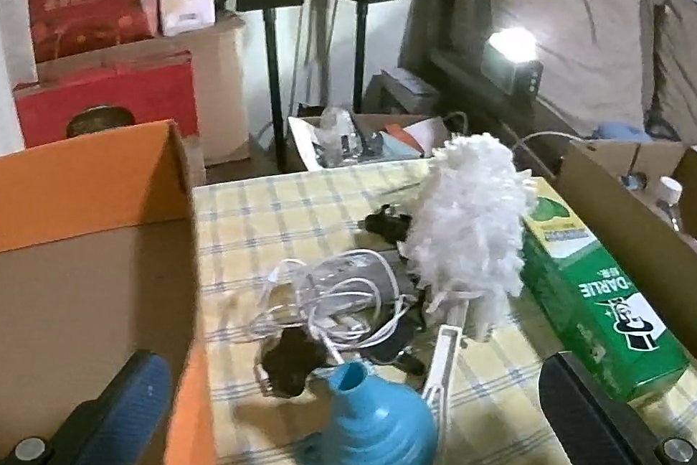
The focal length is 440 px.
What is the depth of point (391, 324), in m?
0.27
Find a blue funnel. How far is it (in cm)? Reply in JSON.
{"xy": [375, 448], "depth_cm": 18.5}
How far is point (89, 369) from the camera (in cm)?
24.9
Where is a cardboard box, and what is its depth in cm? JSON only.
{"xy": [44, 263], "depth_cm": 32.7}
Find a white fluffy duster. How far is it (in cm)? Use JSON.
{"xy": [462, 247], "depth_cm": 25.9}
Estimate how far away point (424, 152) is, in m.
0.88
